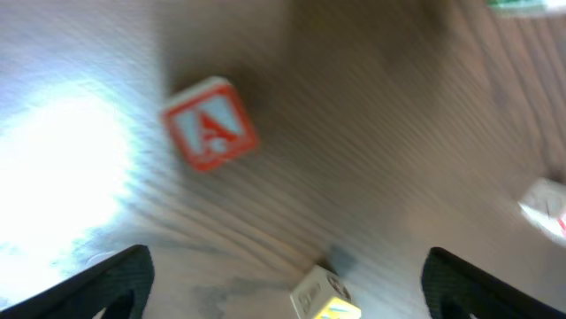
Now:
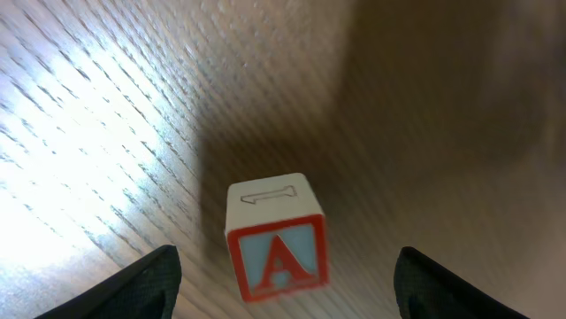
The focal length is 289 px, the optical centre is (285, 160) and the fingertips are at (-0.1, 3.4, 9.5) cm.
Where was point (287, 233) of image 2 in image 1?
[208, 106]
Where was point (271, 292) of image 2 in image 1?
[215, 158]
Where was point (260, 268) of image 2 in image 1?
[199, 140]
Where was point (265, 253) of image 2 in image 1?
[197, 126]
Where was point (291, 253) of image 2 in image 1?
[217, 122]
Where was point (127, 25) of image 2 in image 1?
out of view
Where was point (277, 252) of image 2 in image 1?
[206, 123]
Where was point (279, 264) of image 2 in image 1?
[213, 133]
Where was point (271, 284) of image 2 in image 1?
[212, 151]
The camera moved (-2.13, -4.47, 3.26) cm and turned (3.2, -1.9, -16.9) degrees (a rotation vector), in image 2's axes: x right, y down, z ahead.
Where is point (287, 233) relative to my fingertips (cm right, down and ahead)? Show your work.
In image 1: (208, 106)
Lens distortion: small
Corrected for the turn = (208, 106) rotated by (-3.2, 1.9, 16.9) degrees = (235, 104)
Disparity in y = 104 - 233 = -129 px
Pixels from centre = 104 - 160 = -56 px
Depth = (focal length · move down - pixels from centre · move ahead) / disparity = (289 · (-4.47) - (-56) · 3.26) / (-129) = (-1291.83 - (-182.56)) / (-129) = -1109.27 / (-129) = 8.6 cm
Right of the camera = (x - centre x) · depth / focal length = (287 - 285) · 8.6 / 289 = 0.1 cm
Down from the camera = (y - centre y) · depth / focal length = (233 - 160) · 8.6 / 289 = 2.2 cm
Offset = (right, down, depth) - fingertips = (0.1, 2.2, 8.6) - (-0.1, 3.4, 9.5) = (0.2, -1.2, -0.9) cm
Would closing now pinch that exact spot? maybe
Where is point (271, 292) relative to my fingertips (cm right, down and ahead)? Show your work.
In image 1: (215, 158)
Lens distortion: small
Corrected for the turn = (215, 158) rotated by (-3.2, 1.9, 16.9) degrees = (226, 155)
Disparity in y = 155 - 292 = -137 px
Pixels from centre = 155 - 160 = -5 px
Depth = (focal length · move down - pixels from centre · move ahead) / disparity = (289 · (-4.47) - (-5) · 3.26) / (-137) = (-1291.83 - (-16.3)) / (-137) = -1275.53 / (-137) = 9.3 cm
Right of the camera = (x - centre x) · depth / focal length = (271 - 285) · 9.3 / 289 = -0.5 cm
Down from the camera = (y - centre y) · depth / focal length = (292 - 160) · 9.3 / 289 = 4.2 cm
Offset = (right, down, depth) - fingertips = (-0.5, 4.2, 9.3) - (-0.1, 3.4, 9.5) = (-0.4, 0.8, -0.2) cm
Would closing now pinch that exact spot? yes
